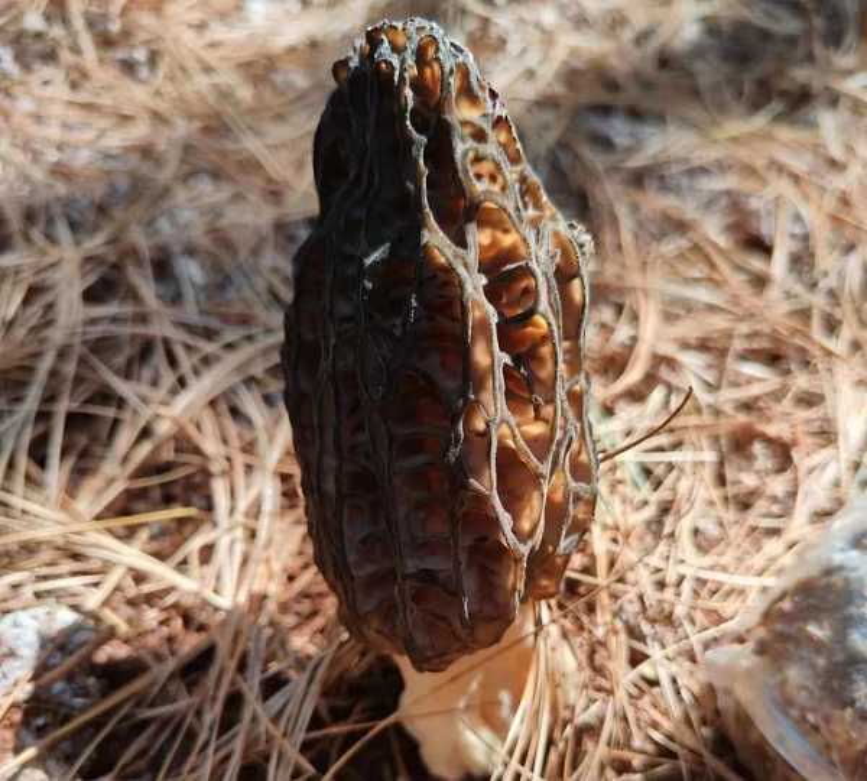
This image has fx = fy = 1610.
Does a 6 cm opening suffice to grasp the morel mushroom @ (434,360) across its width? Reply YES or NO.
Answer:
YES
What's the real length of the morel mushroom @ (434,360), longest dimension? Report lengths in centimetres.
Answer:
8.7
